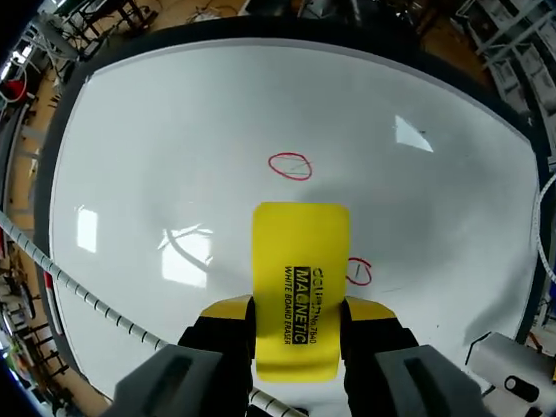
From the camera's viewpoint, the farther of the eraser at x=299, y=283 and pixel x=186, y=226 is pixel x=186, y=226.
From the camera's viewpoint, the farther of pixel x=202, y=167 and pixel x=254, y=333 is pixel x=202, y=167.
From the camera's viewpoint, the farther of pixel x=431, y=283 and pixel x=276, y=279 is pixel x=431, y=283.
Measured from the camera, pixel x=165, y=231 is 178 millimeters away.
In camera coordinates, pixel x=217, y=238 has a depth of 176 millimeters.
